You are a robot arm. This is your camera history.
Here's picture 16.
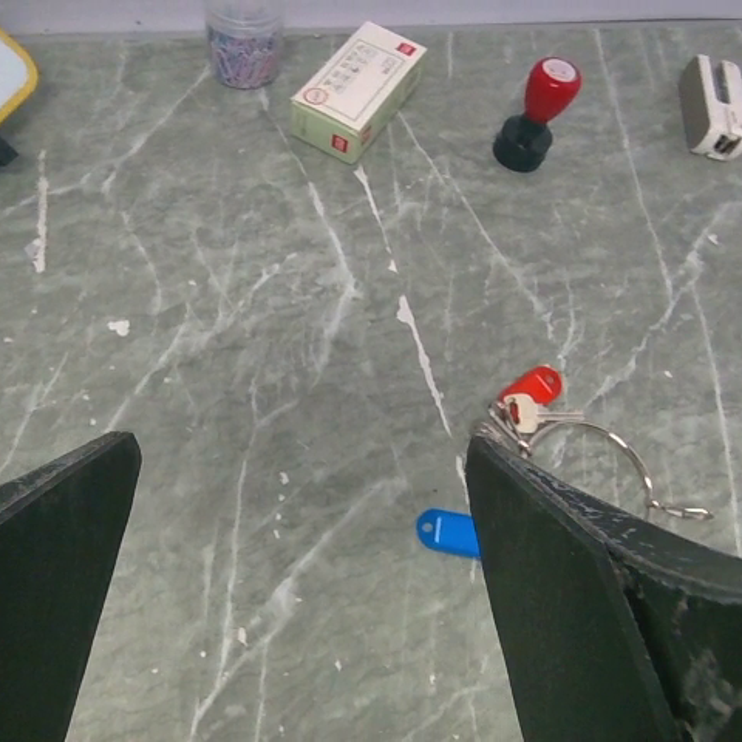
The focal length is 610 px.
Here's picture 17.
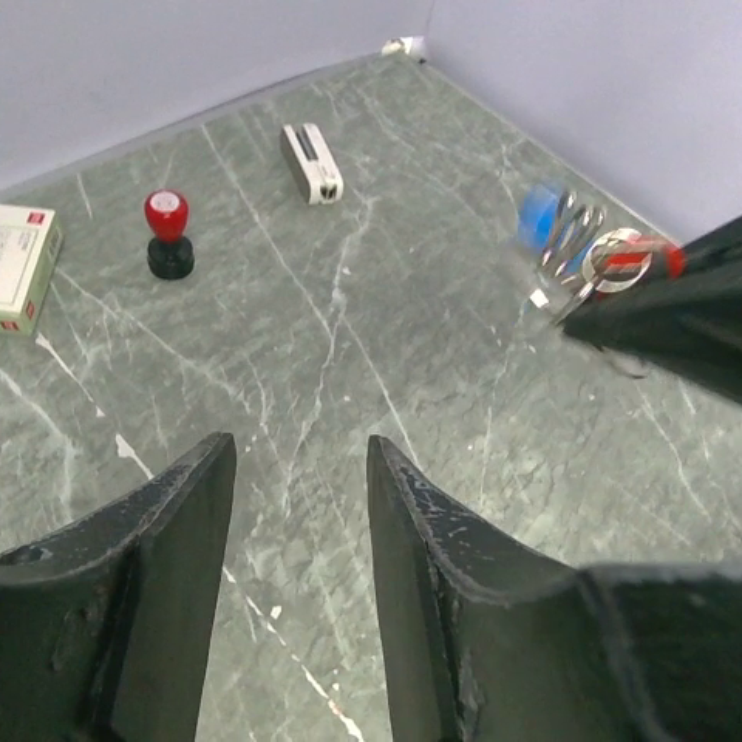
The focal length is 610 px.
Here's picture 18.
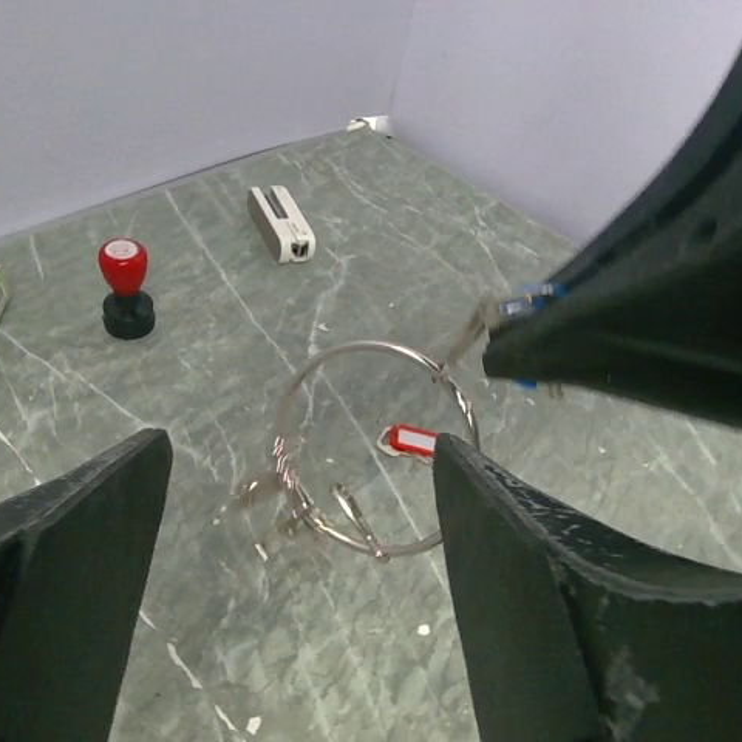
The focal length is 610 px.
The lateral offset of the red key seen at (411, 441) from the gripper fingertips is 6.2 cm to the right.
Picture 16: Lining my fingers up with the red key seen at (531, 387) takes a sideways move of 12.5 cm to the right.
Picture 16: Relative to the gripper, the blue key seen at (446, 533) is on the right.
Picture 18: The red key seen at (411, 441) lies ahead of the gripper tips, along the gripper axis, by 17.5 cm.
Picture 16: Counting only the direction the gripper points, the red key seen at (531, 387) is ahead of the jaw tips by 15.6 cm.
